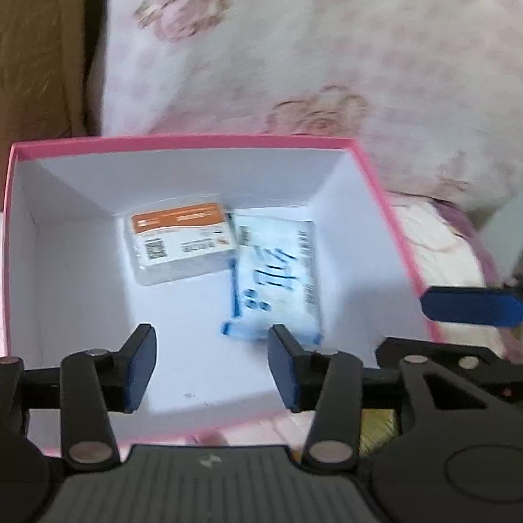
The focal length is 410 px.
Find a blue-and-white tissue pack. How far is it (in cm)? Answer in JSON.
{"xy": [275, 264], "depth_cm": 35.1}
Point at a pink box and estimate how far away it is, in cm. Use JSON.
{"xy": [71, 292], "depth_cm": 32.7}
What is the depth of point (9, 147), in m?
0.296
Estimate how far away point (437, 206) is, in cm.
46.7
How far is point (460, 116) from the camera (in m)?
0.350
